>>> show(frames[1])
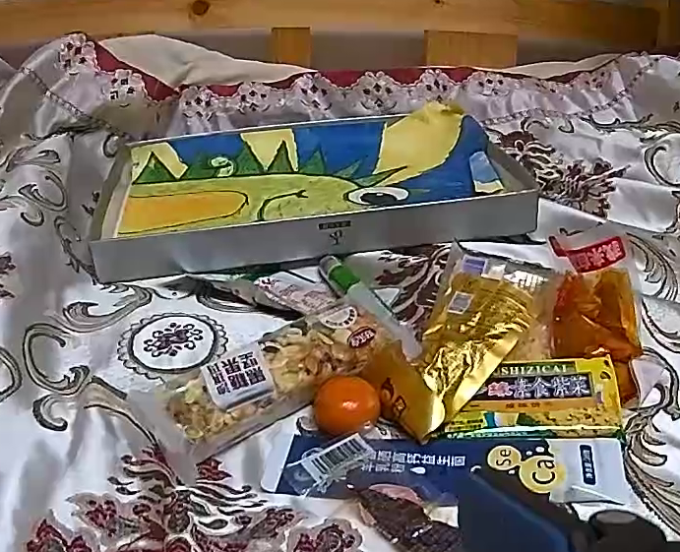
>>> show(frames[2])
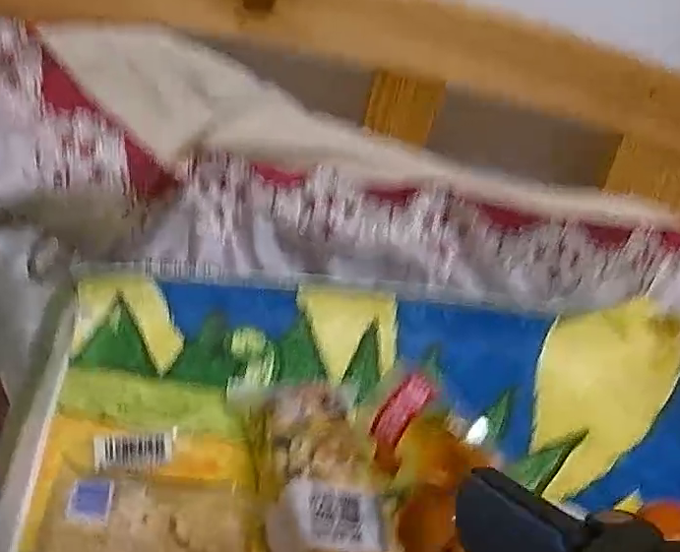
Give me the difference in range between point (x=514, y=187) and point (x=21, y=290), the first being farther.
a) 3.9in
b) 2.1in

a)

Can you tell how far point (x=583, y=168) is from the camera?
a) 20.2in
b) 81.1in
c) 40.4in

a)

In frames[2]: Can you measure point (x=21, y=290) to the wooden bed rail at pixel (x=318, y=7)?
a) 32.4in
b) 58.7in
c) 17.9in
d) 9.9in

d)

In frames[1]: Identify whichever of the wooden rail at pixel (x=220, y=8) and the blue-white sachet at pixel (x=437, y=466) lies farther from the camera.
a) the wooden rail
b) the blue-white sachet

a)

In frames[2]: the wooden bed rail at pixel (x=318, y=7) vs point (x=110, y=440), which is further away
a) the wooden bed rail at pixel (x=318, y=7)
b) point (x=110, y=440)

a)

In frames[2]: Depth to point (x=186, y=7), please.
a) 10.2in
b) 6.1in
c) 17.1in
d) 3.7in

c)

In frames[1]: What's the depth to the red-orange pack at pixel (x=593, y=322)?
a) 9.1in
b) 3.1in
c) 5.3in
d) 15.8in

d)

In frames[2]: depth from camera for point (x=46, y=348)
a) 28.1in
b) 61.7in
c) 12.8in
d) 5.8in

c)

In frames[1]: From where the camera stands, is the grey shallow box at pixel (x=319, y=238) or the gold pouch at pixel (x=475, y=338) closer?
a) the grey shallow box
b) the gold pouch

b)

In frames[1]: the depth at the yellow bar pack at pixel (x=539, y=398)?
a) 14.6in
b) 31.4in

a)

